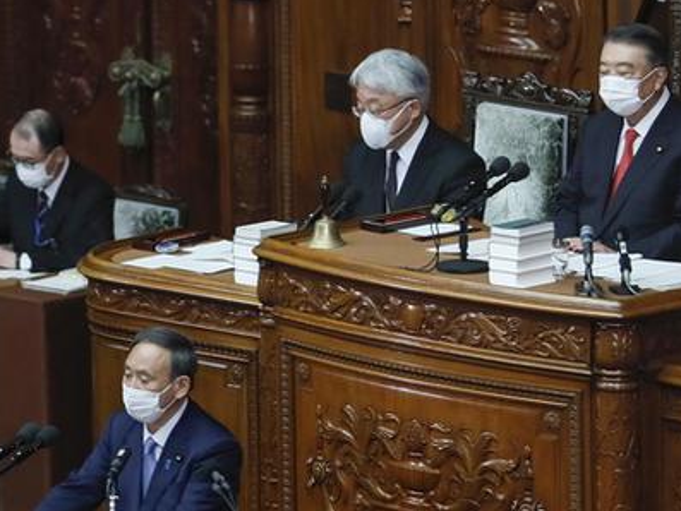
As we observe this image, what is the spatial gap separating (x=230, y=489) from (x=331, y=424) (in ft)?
4.14

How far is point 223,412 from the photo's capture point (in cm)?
1745

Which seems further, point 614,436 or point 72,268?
point 72,268

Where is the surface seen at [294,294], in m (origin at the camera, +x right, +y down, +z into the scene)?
(-0.11, 0.09, 15.91)

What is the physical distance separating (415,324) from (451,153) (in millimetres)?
3295

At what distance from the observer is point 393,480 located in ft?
50.5

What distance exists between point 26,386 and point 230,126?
3.01 metres

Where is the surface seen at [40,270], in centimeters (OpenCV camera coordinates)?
(-93, 5, 2110)

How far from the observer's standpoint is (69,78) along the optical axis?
25467 mm

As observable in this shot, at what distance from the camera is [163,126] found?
81.6 ft

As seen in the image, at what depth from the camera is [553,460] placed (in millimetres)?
14905

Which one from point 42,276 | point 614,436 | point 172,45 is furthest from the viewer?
point 172,45

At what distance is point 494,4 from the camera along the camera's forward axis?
69.4ft

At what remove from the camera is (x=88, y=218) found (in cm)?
2130

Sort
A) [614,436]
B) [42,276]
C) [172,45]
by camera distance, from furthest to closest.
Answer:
[172,45] → [42,276] → [614,436]

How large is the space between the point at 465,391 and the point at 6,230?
22.4ft

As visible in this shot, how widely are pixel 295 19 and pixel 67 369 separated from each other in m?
2.54

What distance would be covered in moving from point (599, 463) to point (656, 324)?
33cm

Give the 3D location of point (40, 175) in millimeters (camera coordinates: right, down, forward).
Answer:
(-938, -249, 21321)

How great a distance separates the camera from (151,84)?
2488cm

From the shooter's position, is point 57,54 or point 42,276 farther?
point 57,54

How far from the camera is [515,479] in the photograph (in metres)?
15.0
